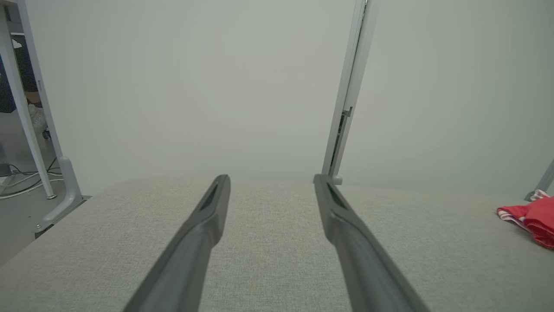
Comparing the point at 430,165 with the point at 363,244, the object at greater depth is the point at 430,165.
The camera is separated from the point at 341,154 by 78.8cm.
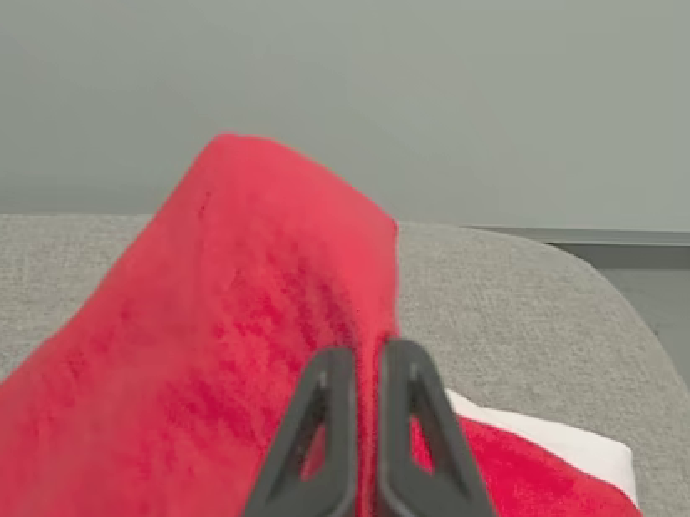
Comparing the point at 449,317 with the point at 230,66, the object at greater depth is the point at 230,66.
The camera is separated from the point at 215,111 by 66.9cm.
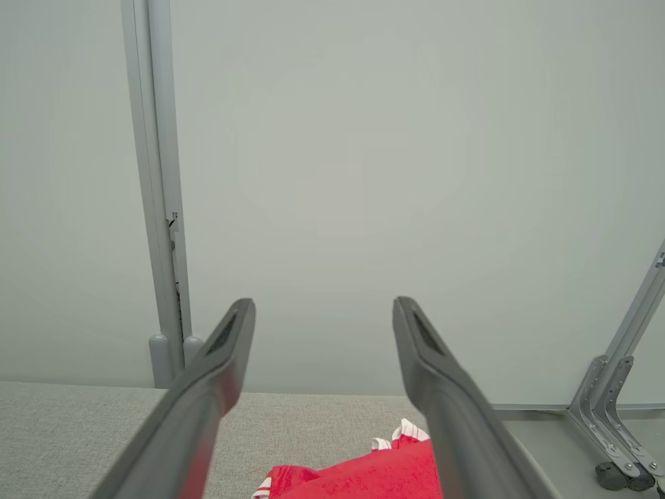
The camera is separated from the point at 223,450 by 32.2cm.
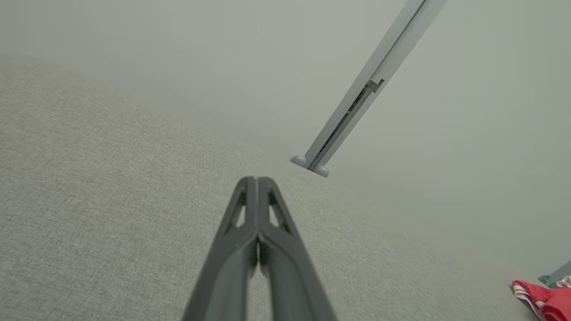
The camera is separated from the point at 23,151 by 22.6cm.
